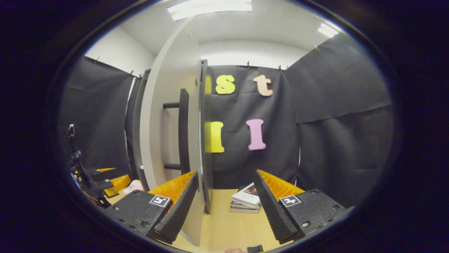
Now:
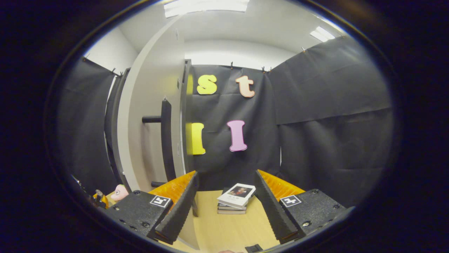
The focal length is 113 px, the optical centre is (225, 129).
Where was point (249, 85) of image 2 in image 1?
[267, 84]
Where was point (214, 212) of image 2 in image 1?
[226, 209]
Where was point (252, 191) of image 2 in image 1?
hidden
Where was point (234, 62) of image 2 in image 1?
[250, 62]
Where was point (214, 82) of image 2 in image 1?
[232, 82]
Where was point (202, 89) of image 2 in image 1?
[221, 89]
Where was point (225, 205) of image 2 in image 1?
[238, 203]
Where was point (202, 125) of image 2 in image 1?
[221, 123]
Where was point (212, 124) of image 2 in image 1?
[231, 123]
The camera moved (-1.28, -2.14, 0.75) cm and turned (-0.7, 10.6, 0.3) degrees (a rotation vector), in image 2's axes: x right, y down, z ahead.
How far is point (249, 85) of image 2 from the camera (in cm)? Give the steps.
In image 1: (267, 84)
Lens distortion: too large to triangulate
Estimated depth ≈ 87.0 cm
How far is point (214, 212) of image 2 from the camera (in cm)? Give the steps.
In image 1: (226, 209)
Lens distortion: too large to triangulate
Estimated depth ≈ 43.5 cm
